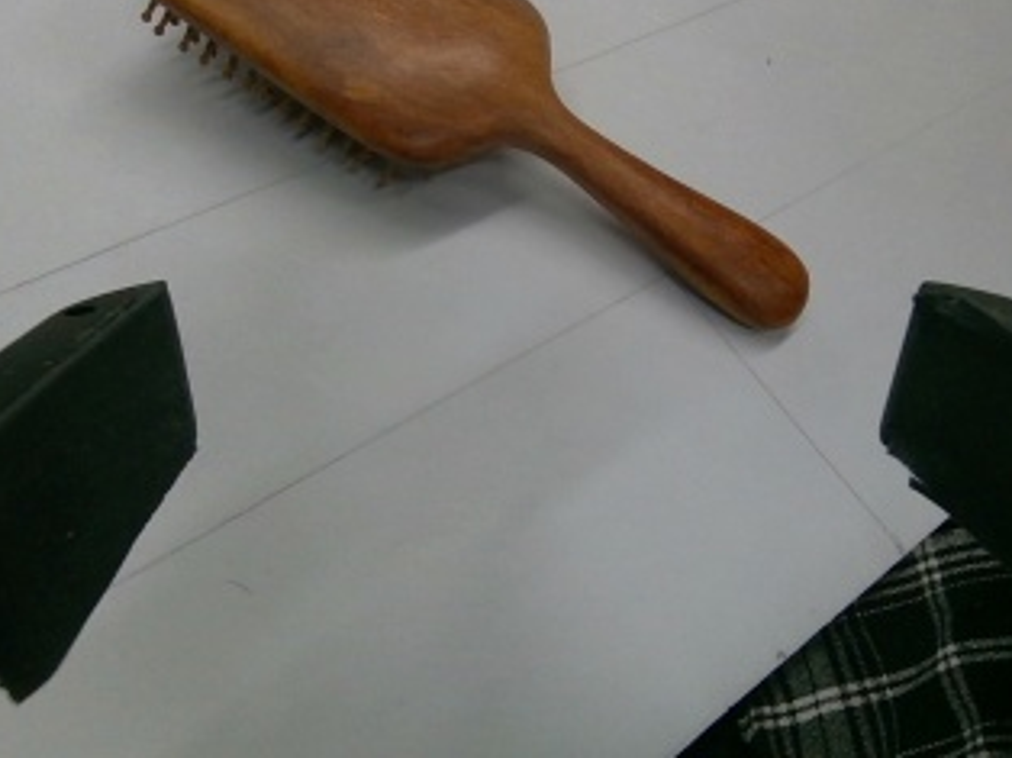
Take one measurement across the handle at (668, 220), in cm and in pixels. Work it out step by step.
True size: about 10.2 cm
Opposite edges: (525, 124), (801, 309)
Apparent size = sqrt((801 - 525)^2 + (309 - 124)^2) = 332 px
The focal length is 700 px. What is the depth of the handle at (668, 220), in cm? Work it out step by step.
Distance from the camera = focal length * true size / apparent size = 700 * 10.2 / 332 = 21.5 cm
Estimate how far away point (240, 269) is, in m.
0.212
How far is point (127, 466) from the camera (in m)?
0.077
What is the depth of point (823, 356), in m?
0.224
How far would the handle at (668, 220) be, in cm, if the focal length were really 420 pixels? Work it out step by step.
Distance from the camera = focal length * true size / apparent size = 420 * 10.2 / 332 = 12.9 cm
